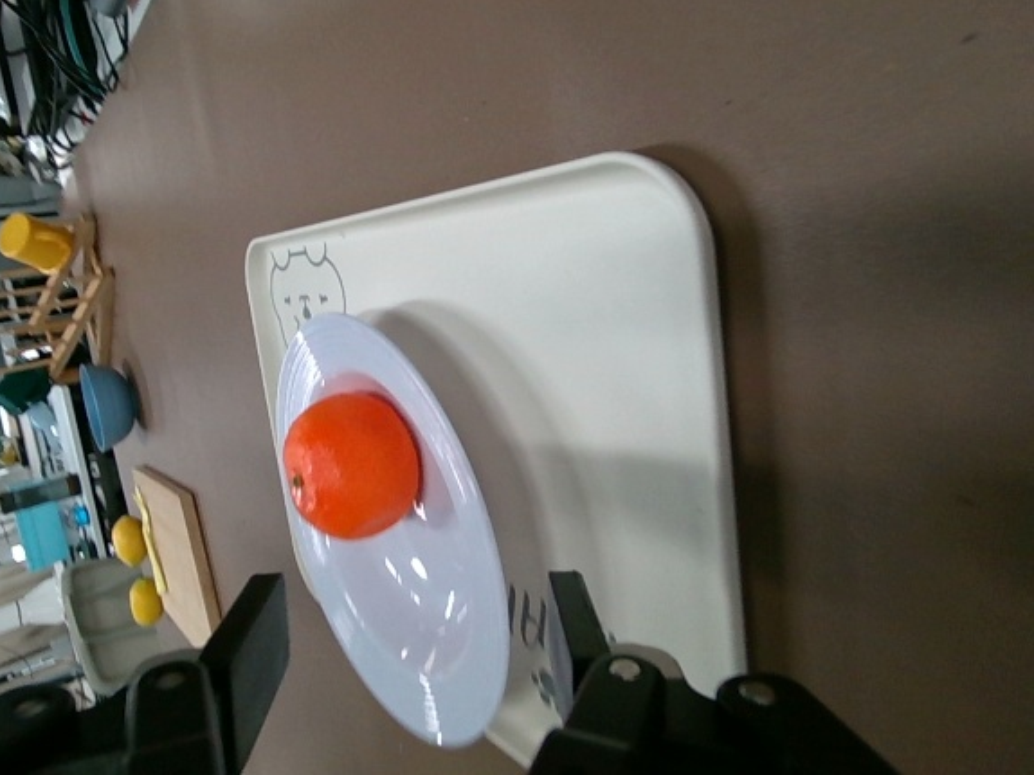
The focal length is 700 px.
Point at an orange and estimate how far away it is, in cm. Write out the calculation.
Pixel: (352, 460)
Opposite edges: (334, 395), (369, 533)
Apparent size = sqrt((369 - 334)^2 + (533 - 395)^2) = 142 px
Actual size: about 6.8 cm
Distance from the camera = focal length * actual size / apparent size = 700 * 6.8 / 142 = 33.5 cm
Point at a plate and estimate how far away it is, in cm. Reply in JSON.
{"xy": [411, 595], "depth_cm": 38.7}
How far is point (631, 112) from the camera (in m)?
0.22
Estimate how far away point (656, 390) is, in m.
0.23
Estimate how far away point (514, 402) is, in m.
0.30
